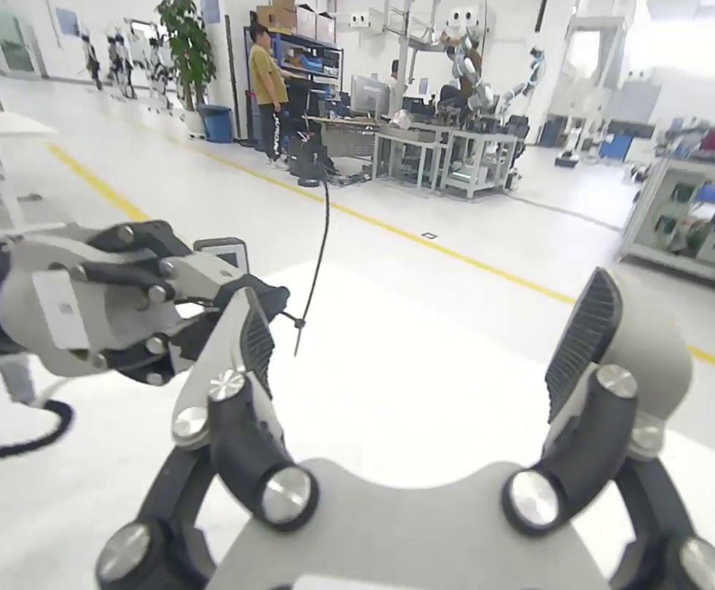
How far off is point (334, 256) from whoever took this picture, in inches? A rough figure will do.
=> 94 in.
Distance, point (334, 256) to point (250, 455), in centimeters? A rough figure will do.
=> 233 cm.
